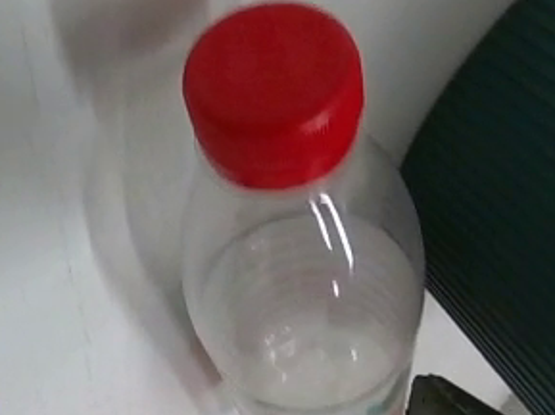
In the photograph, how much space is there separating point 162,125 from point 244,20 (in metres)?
0.04

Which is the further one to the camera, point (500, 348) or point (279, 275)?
point (500, 348)

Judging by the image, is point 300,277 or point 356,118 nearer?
point 356,118

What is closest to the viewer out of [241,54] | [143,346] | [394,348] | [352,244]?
[241,54]

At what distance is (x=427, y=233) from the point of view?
0.887 ft

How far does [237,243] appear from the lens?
0.17 metres

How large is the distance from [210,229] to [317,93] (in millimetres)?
54

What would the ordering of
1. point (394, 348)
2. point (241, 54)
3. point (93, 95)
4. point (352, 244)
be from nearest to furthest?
point (241, 54) → point (93, 95) → point (352, 244) → point (394, 348)

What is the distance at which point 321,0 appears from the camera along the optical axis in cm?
18.6

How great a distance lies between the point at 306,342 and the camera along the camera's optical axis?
0.18 meters

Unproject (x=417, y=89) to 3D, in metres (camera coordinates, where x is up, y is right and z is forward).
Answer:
(0.036, 0.043, 0.245)

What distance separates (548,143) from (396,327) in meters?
0.08

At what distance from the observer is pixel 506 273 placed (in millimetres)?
245

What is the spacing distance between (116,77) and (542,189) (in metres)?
0.14

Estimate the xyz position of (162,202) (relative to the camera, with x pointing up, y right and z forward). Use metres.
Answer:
(0.001, -0.030, 0.194)

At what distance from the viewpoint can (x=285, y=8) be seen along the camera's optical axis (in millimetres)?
140

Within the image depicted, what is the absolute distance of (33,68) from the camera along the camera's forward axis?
0.14 meters

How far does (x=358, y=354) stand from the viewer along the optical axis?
19.1 centimetres

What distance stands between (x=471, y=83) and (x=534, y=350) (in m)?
0.09

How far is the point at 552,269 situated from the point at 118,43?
147 mm

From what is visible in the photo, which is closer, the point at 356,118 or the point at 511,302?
the point at 356,118

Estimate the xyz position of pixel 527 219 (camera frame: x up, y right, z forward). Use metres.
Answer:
(-0.004, 0.075, 0.236)

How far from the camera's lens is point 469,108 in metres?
0.25
